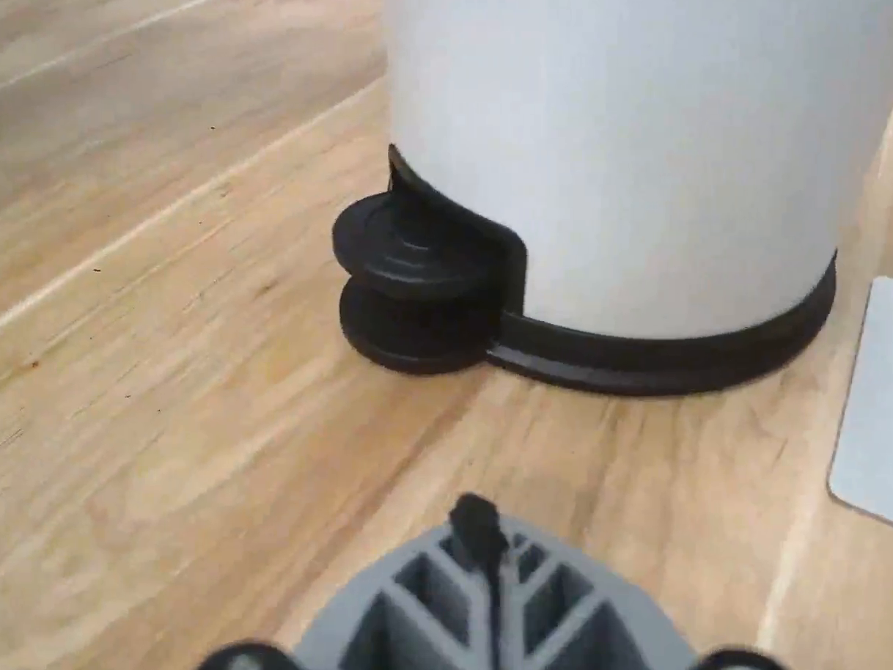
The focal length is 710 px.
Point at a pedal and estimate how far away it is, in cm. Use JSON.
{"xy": [425, 270], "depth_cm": 20.8}
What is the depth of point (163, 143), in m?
0.334
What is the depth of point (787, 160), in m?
0.184
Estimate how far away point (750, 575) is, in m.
0.181
